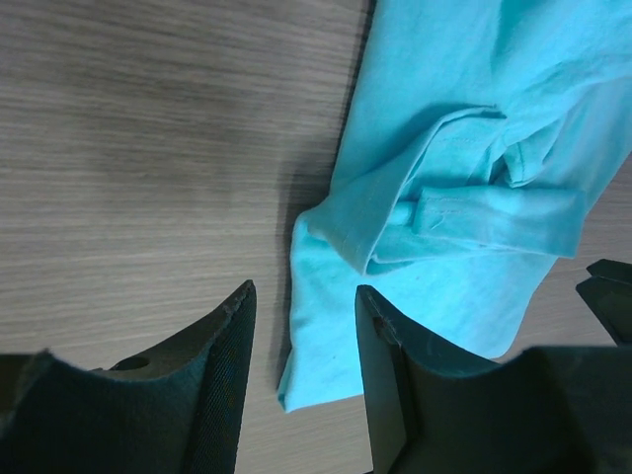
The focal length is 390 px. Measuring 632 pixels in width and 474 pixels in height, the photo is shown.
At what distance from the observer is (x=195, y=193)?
16.3 centimetres

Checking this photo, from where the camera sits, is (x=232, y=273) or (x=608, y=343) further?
(x=608, y=343)

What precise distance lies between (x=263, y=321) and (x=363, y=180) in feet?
0.342

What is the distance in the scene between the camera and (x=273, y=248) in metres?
0.196

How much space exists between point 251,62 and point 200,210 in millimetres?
65

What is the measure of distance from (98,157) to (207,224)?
5.1 cm

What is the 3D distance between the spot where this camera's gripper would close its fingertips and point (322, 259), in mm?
50

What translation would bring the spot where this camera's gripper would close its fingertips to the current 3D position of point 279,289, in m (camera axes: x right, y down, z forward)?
(-0.017, 0.010, 0.066)

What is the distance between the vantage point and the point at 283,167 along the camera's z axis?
17.3 centimetres

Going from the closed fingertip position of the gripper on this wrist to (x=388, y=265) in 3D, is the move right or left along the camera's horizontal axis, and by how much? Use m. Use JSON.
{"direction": "right", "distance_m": 0.043}

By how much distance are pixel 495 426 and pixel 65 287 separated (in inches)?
6.96

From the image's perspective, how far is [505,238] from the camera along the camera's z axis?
0.227 m

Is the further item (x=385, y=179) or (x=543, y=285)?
(x=543, y=285)

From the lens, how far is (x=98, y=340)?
188 mm

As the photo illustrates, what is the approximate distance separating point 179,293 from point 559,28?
8.14 inches

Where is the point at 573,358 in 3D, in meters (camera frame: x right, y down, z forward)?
(0.023, 0.011, 0.034)

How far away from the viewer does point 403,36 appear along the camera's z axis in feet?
0.479

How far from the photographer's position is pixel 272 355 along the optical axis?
0.248 metres

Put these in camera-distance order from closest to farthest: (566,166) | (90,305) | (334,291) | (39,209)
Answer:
(39,209), (90,305), (334,291), (566,166)

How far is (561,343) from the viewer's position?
0.435 metres

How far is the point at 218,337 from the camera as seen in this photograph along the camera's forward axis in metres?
0.089

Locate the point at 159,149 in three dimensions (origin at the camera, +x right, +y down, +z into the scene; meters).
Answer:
(-0.060, -0.034, 0.147)

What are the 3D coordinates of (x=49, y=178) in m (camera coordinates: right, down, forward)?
(-0.097, -0.022, 0.139)

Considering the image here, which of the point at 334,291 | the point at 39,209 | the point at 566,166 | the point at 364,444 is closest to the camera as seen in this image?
the point at 39,209

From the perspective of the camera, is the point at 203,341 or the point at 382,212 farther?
the point at 382,212

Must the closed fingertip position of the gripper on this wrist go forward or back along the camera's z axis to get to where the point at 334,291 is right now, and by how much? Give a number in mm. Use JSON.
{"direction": "forward", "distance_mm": 62}

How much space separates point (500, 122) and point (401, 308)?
0.122 m
